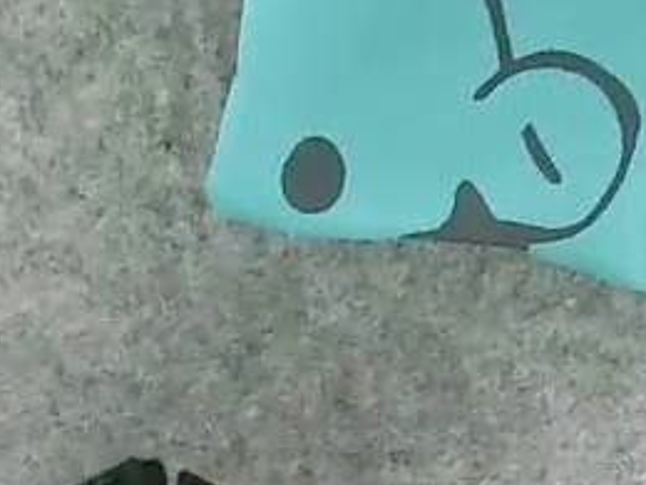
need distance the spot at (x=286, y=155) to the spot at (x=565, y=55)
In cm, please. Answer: About 4.3 cm
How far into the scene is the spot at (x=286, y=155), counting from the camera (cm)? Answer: About 16.4 cm
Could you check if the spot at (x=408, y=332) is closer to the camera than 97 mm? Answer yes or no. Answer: No
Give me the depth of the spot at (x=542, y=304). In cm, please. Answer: About 22.5 cm
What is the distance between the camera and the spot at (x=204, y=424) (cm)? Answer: About 23.0 cm
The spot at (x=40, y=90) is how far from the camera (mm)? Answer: About 204 mm
